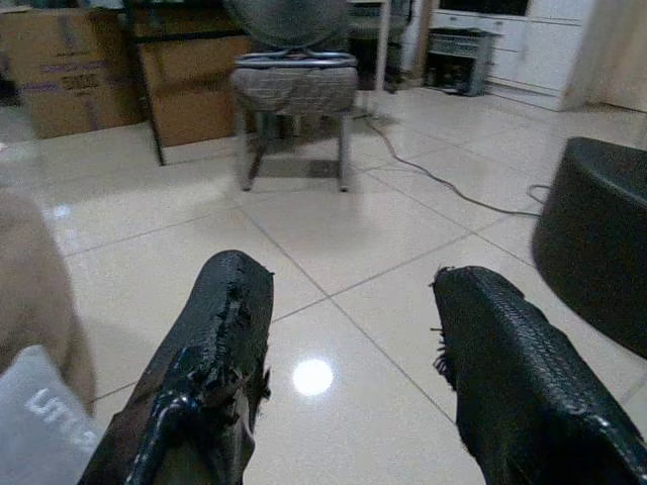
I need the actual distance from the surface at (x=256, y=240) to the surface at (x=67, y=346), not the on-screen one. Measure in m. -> That's roughly 0.621 m.
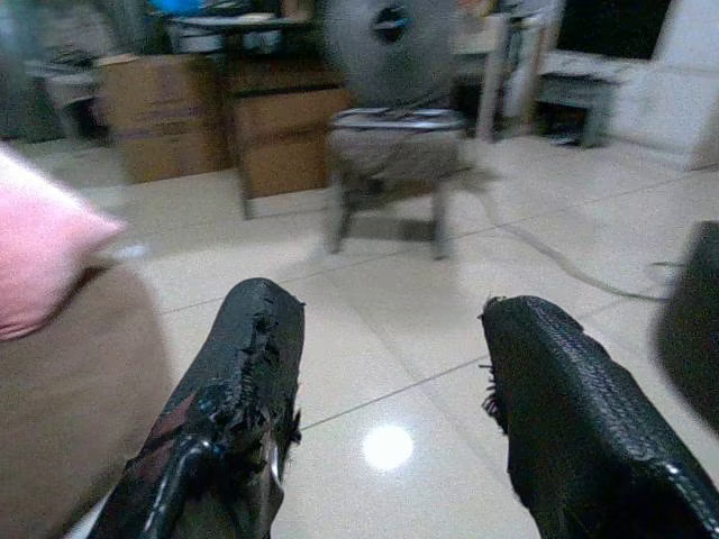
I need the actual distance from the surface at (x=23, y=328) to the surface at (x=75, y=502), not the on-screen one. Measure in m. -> That's roughly 0.250 m.
